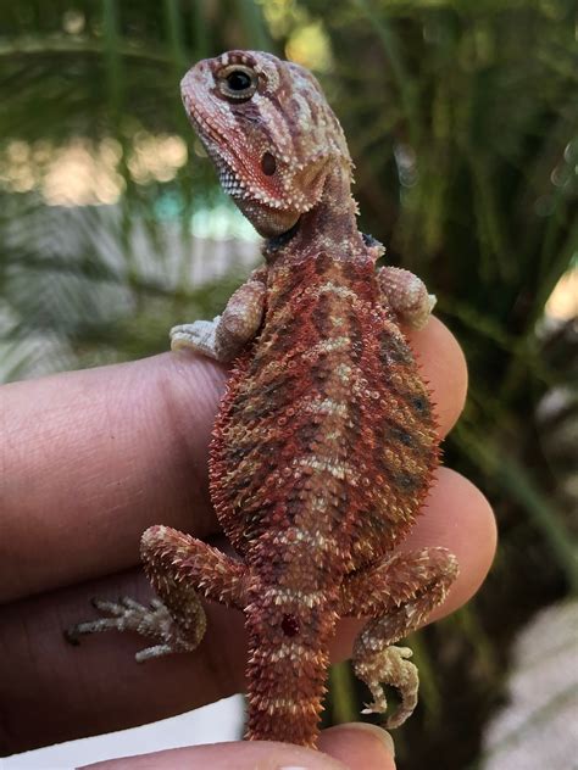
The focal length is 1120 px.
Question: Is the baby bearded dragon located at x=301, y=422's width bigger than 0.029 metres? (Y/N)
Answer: N.

